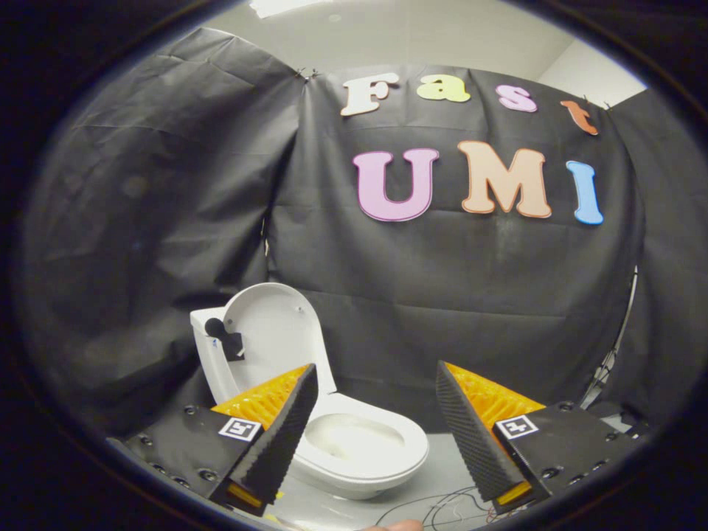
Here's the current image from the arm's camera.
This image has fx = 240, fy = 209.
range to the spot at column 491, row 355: 676 millimetres
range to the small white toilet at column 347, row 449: 487 millimetres
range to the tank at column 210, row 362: 456 millimetres
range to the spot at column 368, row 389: 845 millimetres
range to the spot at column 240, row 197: 779 millimetres
